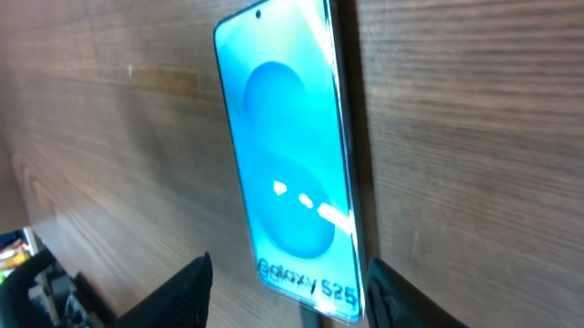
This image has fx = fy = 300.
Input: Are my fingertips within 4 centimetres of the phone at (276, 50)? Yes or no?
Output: No.
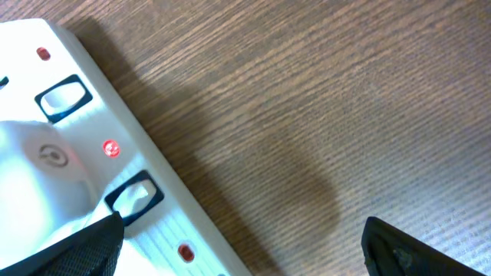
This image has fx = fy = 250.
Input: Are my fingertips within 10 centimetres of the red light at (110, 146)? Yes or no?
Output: Yes.
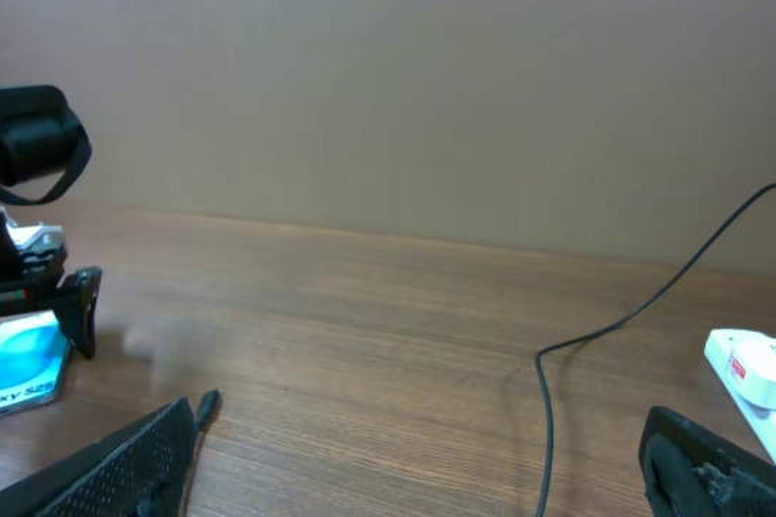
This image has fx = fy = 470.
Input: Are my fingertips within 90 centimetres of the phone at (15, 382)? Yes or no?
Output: Yes.
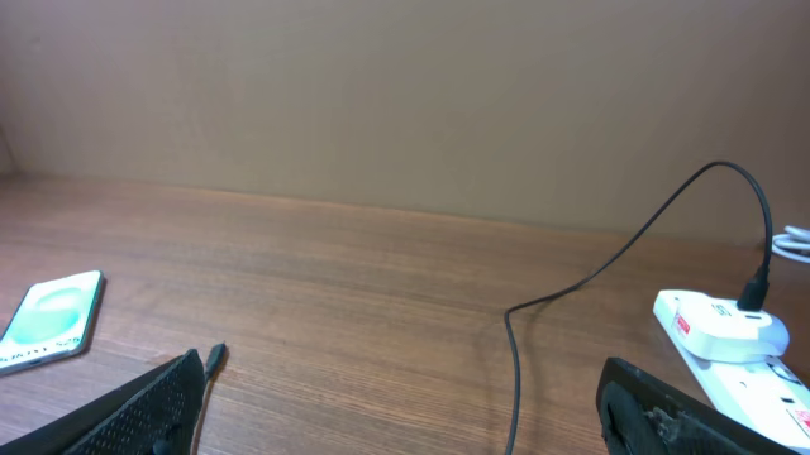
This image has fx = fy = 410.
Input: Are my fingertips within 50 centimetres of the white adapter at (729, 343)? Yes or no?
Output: Yes.
